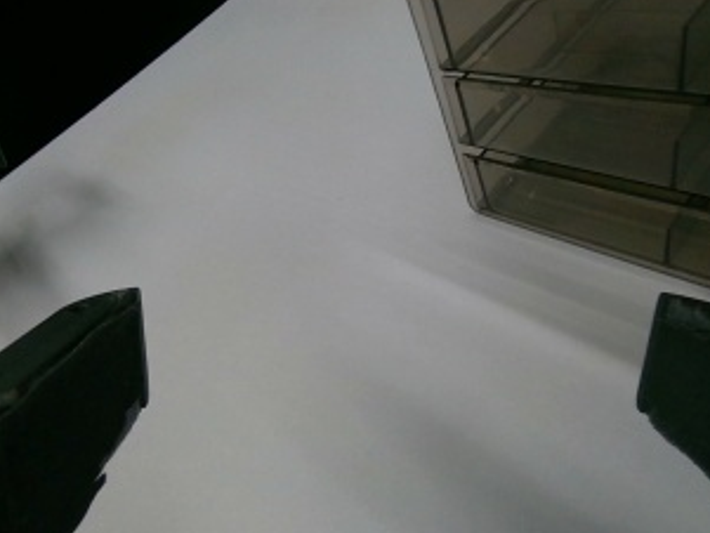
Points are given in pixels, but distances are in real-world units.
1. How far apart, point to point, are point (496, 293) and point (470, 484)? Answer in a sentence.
The direct distance between point (496, 293) and point (470, 484) works out to 7.2 cm.
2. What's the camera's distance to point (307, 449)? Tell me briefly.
The range from the camera to point (307, 449) is 18.9 cm.
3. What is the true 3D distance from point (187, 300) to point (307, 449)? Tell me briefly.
Between point (187, 300) and point (307, 449), the distance is 12.1 cm.
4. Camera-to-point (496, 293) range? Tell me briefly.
Point (496, 293) lies at roughly 19.9 cm from the camera.
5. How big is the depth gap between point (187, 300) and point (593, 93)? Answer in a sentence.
Compared with point (593, 93), point (187, 300) is farther from the lens by 12.5 cm.
